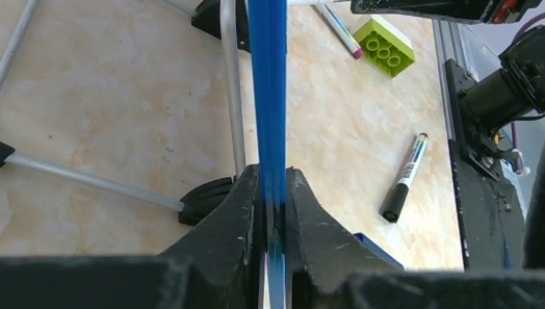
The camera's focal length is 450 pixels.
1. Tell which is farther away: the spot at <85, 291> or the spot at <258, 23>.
the spot at <258, 23>
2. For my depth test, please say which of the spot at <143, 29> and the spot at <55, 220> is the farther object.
the spot at <143, 29>
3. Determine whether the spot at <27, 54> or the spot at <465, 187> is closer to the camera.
the spot at <27, 54>
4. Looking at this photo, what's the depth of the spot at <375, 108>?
approx. 0.425 meters
